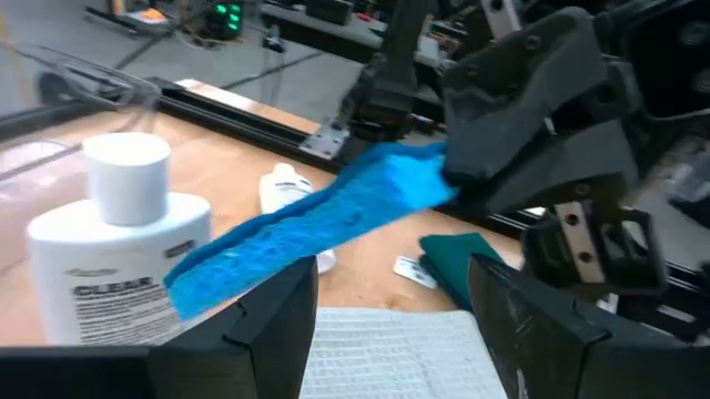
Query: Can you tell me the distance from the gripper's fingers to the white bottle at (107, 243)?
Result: 11.0 cm.
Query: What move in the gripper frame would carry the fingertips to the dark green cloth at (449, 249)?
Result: 9.3 cm right, then 13.4 cm down, then 27.0 cm forward.
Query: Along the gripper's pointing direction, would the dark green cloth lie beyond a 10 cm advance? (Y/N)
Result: Y.
